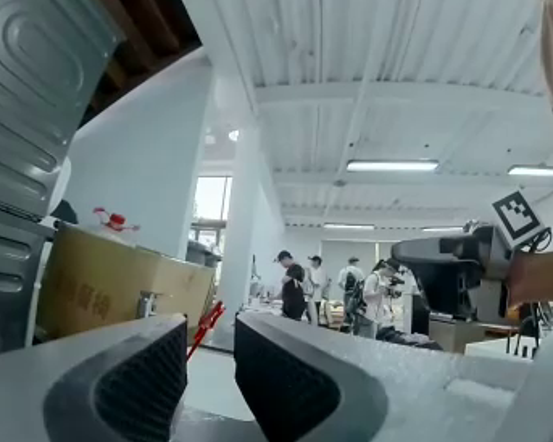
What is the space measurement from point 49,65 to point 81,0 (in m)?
0.31

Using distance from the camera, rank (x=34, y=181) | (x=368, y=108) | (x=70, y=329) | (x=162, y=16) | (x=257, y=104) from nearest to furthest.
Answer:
(x=34, y=181) < (x=70, y=329) < (x=162, y=16) < (x=257, y=104) < (x=368, y=108)

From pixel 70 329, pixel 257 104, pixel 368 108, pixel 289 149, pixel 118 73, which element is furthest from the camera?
pixel 289 149

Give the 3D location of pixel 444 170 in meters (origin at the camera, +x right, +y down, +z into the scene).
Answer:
(2.695, -0.728, 3.632)

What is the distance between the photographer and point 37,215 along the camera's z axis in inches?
19.11

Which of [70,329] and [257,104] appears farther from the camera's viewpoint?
[257,104]

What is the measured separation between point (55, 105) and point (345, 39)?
81.26 inches

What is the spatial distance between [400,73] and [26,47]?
2644 mm

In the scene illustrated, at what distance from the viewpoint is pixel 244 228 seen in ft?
7.28

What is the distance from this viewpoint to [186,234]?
1.40m

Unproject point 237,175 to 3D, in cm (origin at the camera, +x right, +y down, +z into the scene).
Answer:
(-37.5, -45.4, 236.4)

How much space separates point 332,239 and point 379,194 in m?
1.30

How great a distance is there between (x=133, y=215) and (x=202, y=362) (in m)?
1.09

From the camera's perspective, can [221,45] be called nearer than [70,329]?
No

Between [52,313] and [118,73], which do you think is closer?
[52,313]

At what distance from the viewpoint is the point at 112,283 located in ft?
2.32

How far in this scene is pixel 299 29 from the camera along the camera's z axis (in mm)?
1609

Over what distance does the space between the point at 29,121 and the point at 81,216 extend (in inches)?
49.94

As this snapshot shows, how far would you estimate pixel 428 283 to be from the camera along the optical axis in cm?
32.3

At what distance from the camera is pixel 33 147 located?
440mm

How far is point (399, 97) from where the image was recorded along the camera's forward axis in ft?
6.80

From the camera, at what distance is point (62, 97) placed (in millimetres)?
503

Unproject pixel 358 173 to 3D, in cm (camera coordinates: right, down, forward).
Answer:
(124.6, -68.9, 365.0)
